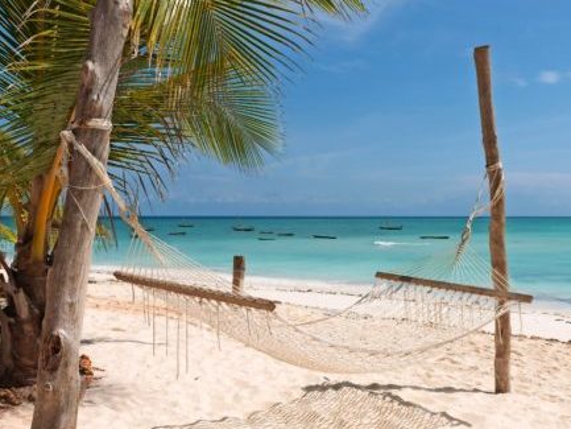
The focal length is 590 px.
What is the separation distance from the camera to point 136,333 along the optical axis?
4.54 m

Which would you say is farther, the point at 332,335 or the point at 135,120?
the point at 332,335

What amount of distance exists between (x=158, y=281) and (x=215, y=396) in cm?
105

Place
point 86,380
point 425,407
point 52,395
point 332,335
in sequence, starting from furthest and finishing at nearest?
1. point 332,335
2. point 425,407
3. point 86,380
4. point 52,395

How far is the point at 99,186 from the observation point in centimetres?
185

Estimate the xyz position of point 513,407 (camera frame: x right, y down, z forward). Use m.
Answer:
(1.22, 1.03, 3.05)

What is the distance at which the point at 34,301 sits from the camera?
271 cm

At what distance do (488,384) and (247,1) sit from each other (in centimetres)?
282

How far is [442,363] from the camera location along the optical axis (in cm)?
416

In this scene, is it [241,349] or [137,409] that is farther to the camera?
[241,349]

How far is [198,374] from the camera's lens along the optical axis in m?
3.48

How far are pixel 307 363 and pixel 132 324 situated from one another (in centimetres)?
263

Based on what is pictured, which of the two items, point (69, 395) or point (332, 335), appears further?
point (332, 335)

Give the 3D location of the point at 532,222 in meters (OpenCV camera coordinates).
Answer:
(27.46, 0.88, 63.27)

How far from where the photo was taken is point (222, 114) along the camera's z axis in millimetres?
3145

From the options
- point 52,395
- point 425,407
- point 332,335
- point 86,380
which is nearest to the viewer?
point 52,395

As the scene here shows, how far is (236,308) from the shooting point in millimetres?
2177

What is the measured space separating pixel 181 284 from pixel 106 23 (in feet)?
3.20

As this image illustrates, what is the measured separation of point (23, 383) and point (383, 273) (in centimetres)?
193

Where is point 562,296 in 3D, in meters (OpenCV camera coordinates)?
(5.21, 1.54, 10.64)

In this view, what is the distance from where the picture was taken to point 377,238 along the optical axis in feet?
115

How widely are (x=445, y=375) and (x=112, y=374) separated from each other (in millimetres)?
2061

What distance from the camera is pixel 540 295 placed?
11.0 metres
